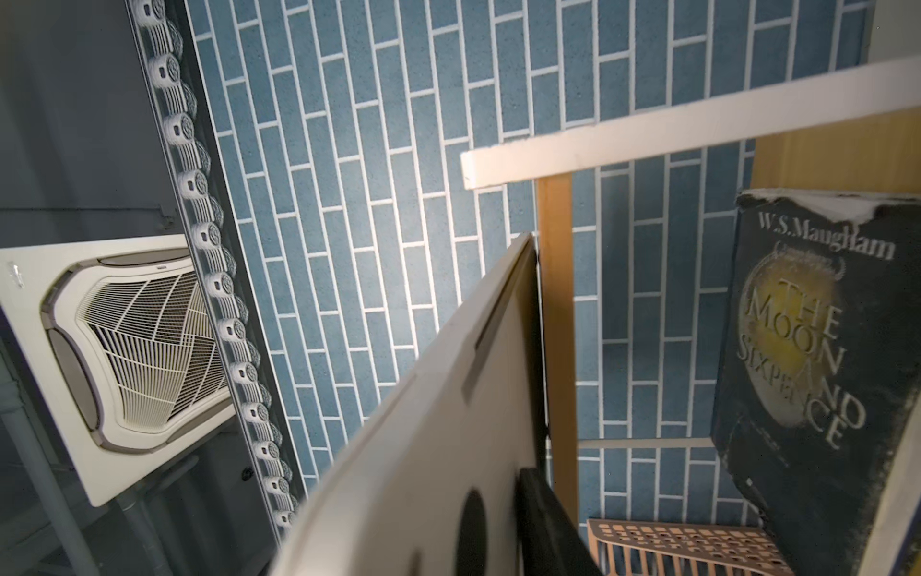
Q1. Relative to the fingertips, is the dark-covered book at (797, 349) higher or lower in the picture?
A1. higher

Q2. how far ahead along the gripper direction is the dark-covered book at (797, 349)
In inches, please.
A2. 4.2

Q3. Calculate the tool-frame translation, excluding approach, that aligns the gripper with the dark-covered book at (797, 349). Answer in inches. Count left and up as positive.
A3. [-8.1, -1.1]

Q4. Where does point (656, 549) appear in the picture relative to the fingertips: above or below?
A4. below

